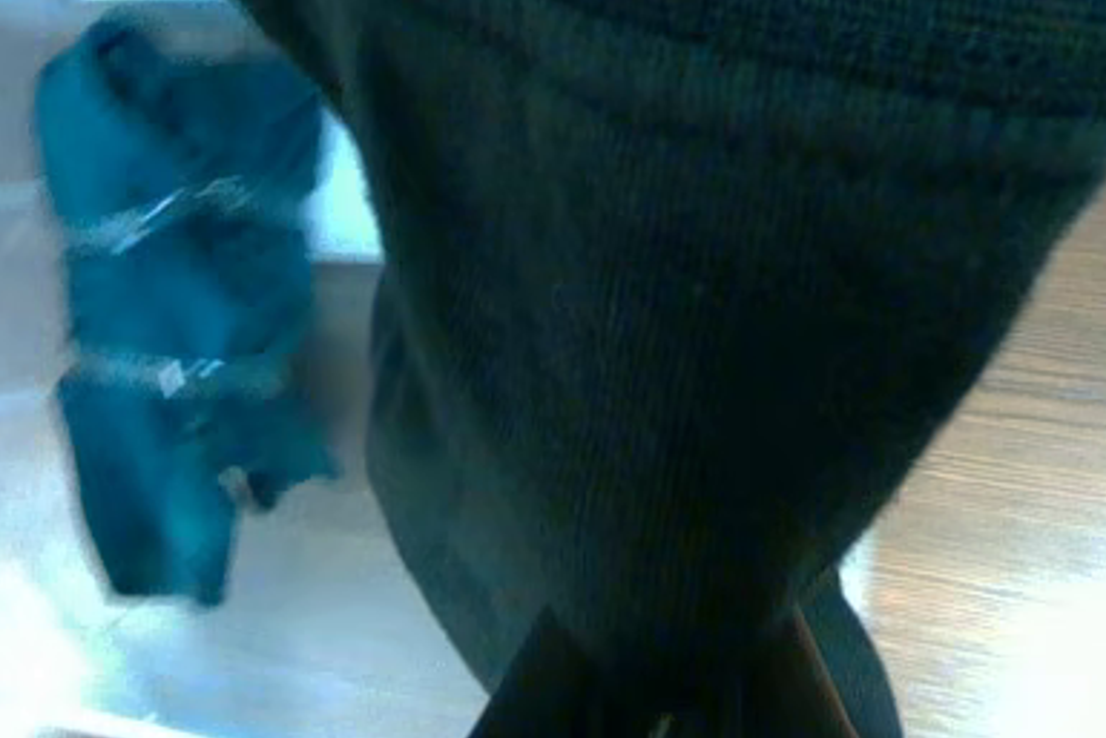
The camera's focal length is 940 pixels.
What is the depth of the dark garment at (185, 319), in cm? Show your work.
True size ≈ 21.8 cm
Opposite edges: (177, 62), (194, 599)
Apparent size = √((194 − 177)² + (599 − 62)²) = 537 px
Depth = focal length × true size ÷ apparent size = 940 × 21.8 ÷ 537 = 38.2 cm
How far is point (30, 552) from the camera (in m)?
0.497
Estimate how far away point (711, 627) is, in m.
0.076
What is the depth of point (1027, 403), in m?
0.369
